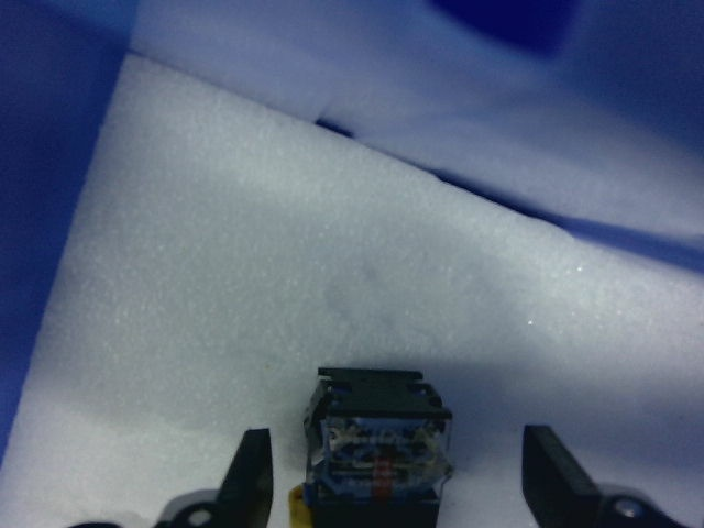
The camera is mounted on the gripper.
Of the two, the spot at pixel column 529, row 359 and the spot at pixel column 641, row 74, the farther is the spot at pixel column 529, row 359.
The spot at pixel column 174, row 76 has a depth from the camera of 133 millimeters.
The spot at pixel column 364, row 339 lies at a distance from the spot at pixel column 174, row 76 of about 90 millimeters.
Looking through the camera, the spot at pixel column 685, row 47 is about 97 millimeters away.
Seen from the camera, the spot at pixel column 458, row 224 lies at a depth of 151 millimeters.
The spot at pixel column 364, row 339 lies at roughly 154 millimeters from the camera.
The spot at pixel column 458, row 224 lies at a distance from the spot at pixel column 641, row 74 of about 62 millimeters.
